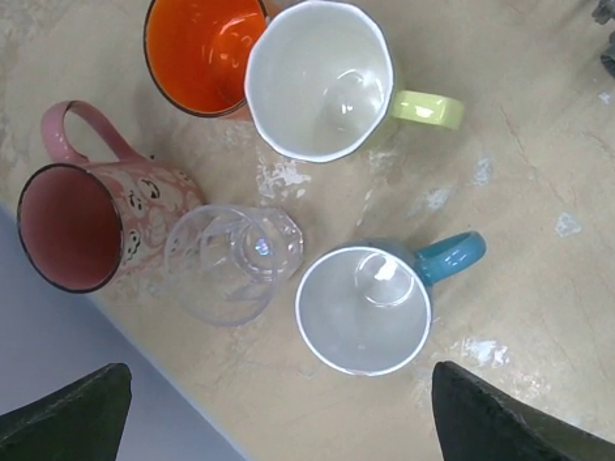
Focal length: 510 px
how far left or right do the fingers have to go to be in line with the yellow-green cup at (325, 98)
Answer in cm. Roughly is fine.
2 centimetres to the right
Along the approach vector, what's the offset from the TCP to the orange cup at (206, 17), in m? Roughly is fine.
0.29 metres
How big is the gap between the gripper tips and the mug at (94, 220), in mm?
295 millimetres
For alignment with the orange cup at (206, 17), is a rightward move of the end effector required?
no
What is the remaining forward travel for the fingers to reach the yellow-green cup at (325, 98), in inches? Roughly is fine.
11 inches
